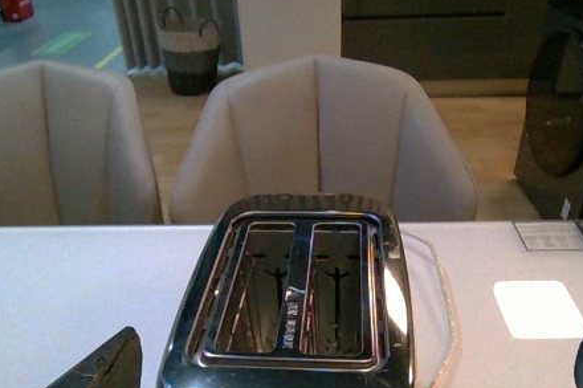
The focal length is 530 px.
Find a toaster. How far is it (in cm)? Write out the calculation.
Location: (285, 376)
Edge pixels: (160, 368), (414, 368)
Size in pixels = 414 − 160 = 254 px
Real size ≈ 14.7 cm
Distance from the camera = focal length × real size / size in pixels = 530 × 14.7 / 254 = 30.7 cm
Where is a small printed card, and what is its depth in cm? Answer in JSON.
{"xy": [539, 235], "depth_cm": 75.1}
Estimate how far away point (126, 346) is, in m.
0.093
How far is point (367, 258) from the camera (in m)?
0.397
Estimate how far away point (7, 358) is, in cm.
57.4
